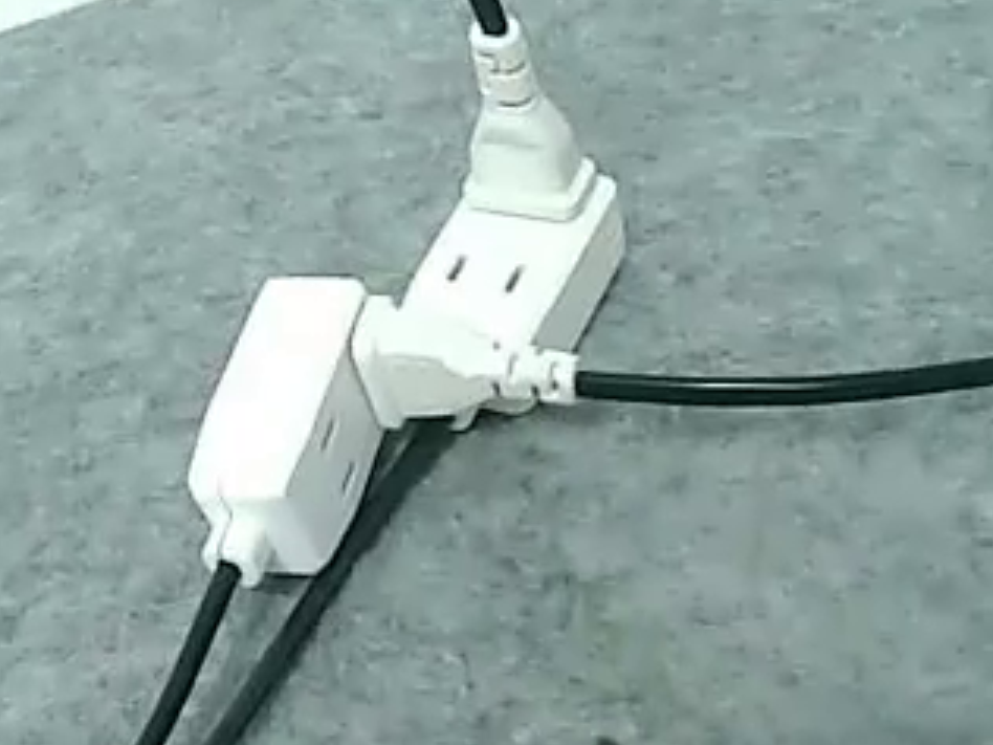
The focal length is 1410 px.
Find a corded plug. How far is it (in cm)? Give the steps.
Location: (284, 460)
Edge pixels: (239, 565), (352, 282)
Apparent span = √((352 − 239)² + (565 − 282)²) = 305 px
Real span ≈ 5.5 cm
Distance from the camera = focal length × real span ÷ apparent span = 1410 × 5.5 ÷ 305 = 25.4 cm
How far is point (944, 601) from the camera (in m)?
0.222
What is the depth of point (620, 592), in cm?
23.8
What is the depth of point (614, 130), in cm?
32.1
